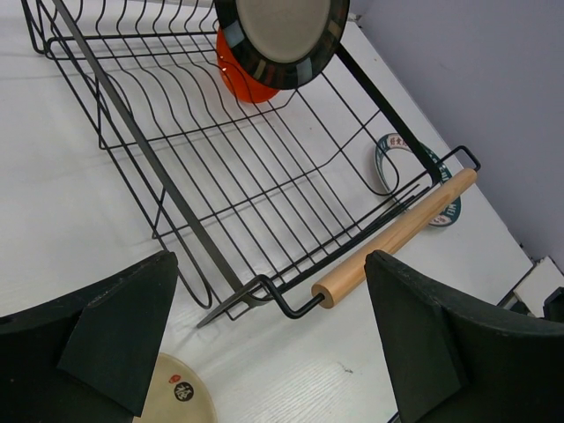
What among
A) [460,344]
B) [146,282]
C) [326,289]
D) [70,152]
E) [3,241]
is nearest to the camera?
[460,344]

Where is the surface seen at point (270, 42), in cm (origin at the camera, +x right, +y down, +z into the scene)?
(-1.7, -21.8, 43.0)

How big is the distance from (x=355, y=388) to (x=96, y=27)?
584mm

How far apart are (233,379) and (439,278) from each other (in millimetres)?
374

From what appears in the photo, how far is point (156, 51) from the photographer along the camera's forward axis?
50.8 cm

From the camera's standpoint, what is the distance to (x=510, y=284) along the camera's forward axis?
64.1cm

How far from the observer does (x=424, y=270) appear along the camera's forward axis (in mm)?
549

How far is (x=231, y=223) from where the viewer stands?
0.429m

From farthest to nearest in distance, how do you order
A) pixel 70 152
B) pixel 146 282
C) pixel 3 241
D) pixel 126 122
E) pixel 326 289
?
1. pixel 70 152
2. pixel 3 241
3. pixel 126 122
4. pixel 326 289
5. pixel 146 282

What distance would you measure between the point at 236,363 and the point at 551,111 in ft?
2.444

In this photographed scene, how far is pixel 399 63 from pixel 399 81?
4.5cm

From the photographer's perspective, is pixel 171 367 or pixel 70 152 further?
pixel 70 152

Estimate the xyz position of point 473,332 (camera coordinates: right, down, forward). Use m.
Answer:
(0.037, 0.023, 0.066)

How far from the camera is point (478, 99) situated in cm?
75.7

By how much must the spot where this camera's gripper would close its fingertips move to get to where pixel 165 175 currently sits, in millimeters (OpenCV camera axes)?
(-85, -47, 114)

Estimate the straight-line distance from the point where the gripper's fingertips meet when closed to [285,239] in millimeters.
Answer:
304

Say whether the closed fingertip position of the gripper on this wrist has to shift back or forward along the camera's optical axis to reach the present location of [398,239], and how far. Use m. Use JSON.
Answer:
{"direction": "forward", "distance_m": 0.112}

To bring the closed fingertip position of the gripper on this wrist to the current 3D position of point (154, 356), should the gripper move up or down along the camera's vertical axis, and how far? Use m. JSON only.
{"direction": "down", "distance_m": 0.034}

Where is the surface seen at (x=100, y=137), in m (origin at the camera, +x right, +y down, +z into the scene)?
(-0.215, -0.092, 0.398)

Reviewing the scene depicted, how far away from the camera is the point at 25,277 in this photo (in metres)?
0.304

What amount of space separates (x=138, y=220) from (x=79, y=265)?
2.91 inches

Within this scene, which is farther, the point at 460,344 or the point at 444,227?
the point at 444,227

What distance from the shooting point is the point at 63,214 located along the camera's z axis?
13.50 inches

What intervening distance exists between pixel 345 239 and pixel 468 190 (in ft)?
1.287

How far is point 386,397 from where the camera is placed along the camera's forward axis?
16.31 inches

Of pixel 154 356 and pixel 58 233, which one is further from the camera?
pixel 58 233

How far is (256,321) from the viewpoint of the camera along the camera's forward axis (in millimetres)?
385
